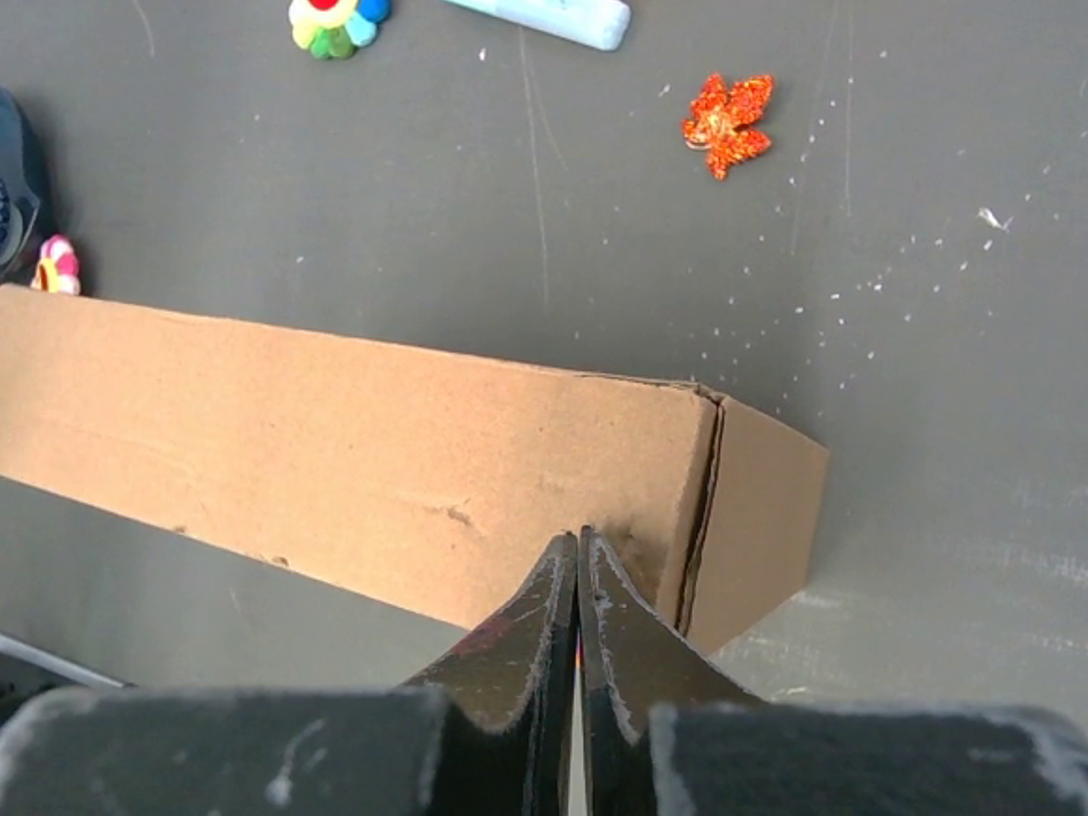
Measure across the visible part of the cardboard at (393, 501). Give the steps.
True span ≈ 5.9 cm
Edges: (380, 598), (416, 349)
Apparent span = √((416 - 380)² + (598 - 349)²) = 252 px
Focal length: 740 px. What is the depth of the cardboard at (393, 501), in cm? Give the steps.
Depth = focal length × true span / apparent span = 740 × 5.9 / 252 = 17.3 cm
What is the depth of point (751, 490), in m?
0.185
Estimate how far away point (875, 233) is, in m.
0.309
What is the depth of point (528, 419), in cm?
16.0
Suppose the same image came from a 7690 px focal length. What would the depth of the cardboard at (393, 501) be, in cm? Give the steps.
Depth = focal length × true span / apparent span = 7690 × 5.9 / 252 = 180.0 cm
